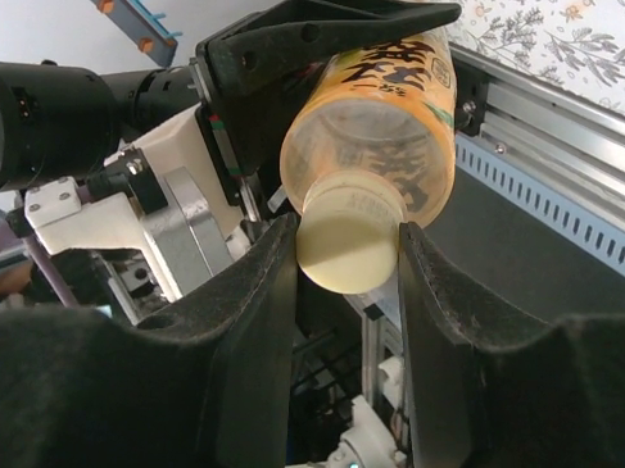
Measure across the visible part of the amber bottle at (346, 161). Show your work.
Real size ≈ 6.1 cm
Edges: (280, 161), (454, 161)
Apparent size = 454 - 280 = 174 px
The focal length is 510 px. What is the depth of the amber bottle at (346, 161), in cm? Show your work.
Depth = focal length * real size / apparent size = 510 * 6.1 / 174 = 17.9 cm
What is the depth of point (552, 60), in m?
0.411
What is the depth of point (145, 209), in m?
0.169
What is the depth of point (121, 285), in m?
0.729
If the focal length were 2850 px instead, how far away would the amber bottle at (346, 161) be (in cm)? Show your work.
Depth = focal length * real size / apparent size = 2850 * 6.1 / 174 = 99.9 cm
